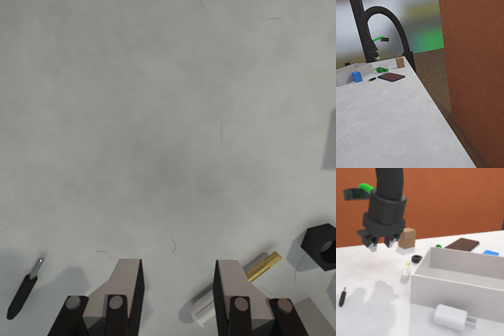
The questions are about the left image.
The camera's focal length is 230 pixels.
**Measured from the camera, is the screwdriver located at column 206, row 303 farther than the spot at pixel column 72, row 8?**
yep

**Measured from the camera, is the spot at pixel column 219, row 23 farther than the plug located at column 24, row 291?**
nope

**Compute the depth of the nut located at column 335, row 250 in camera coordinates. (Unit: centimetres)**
I'd estimate 15.5 centimetres.

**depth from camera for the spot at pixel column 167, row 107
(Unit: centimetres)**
The camera is 14.6 centimetres from the spot at pixel column 167, row 107.

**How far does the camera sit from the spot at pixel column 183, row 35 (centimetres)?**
Its depth is about 13.7 centimetres.

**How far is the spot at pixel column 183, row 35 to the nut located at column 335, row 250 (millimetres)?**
About 175 millimetres apart.

